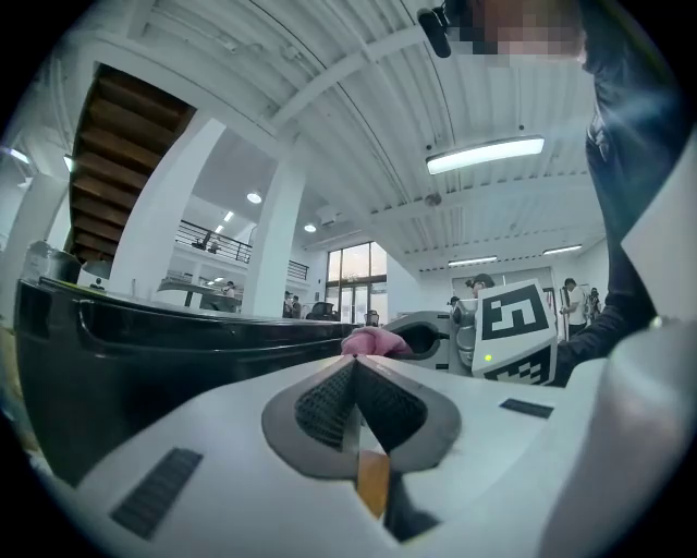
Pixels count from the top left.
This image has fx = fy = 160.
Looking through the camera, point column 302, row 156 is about 1405 mm away.
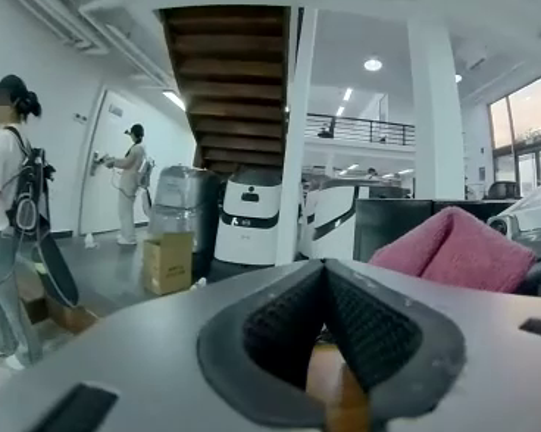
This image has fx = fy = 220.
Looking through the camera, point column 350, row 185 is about 1588 mm away.
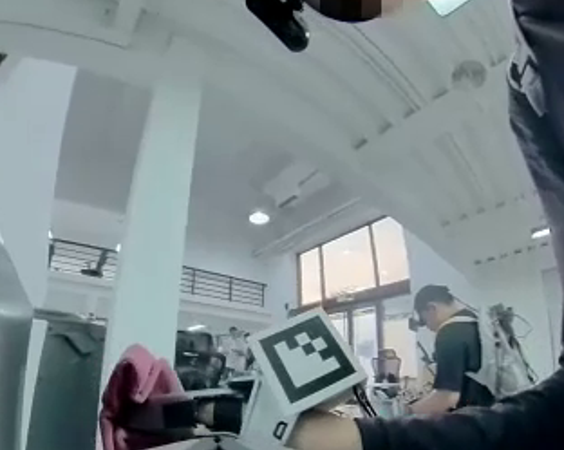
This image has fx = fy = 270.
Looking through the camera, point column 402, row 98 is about 2052 mm away.
